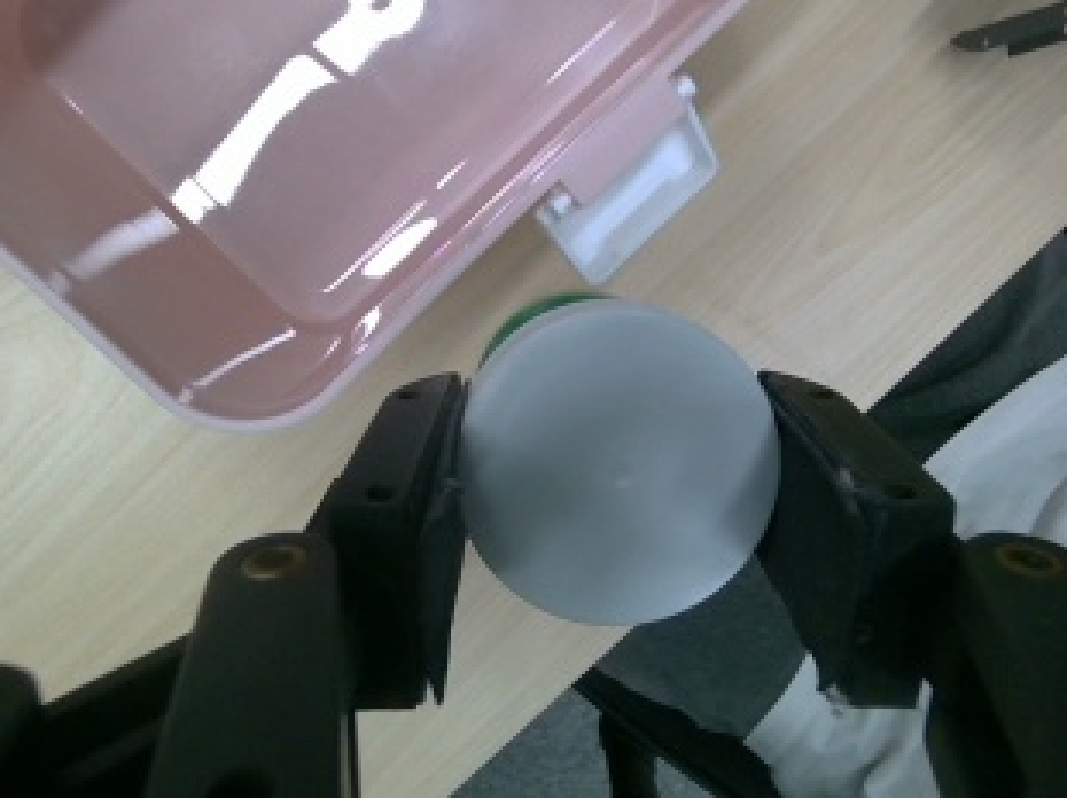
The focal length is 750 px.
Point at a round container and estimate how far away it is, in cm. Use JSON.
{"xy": [621, 441], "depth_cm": 9.2}
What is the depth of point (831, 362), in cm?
32.5
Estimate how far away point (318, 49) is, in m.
0.259
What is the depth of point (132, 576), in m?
0.290
